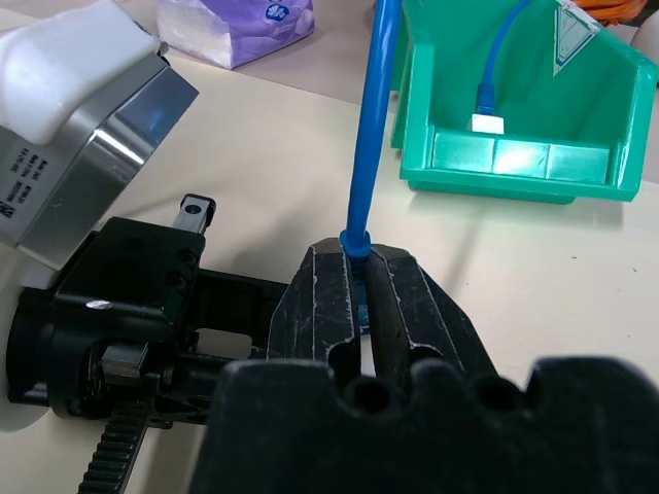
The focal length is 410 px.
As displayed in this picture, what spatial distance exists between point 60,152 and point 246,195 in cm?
15.1

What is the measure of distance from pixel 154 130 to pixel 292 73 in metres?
0.28

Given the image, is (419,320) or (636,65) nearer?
(419,320)

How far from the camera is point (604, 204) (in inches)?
9.57

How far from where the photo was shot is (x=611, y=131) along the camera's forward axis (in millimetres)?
207

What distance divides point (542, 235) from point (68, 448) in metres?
0.23

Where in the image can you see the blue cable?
[367,145]

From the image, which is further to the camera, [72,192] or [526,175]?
[526,175]

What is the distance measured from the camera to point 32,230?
0.279 feet

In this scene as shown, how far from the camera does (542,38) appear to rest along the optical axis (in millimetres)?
279

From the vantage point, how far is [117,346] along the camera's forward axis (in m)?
0.11

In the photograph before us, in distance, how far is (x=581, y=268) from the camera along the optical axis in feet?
0.67

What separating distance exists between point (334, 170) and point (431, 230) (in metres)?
0.07

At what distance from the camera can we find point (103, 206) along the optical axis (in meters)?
0.09

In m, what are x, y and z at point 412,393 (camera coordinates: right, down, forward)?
(0.013, 0.022, 0.062)

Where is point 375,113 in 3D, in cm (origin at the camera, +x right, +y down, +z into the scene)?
(1.1, -3.0, 9.0)

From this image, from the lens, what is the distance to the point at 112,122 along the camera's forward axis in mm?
79
